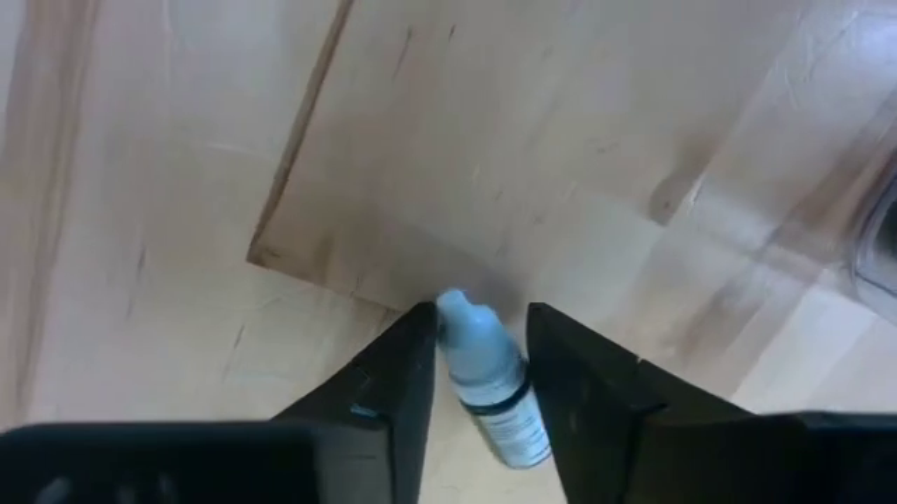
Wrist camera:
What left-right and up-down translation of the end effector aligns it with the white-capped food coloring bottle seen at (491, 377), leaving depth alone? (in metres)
Left by 0.001 m / down by 0.005 m

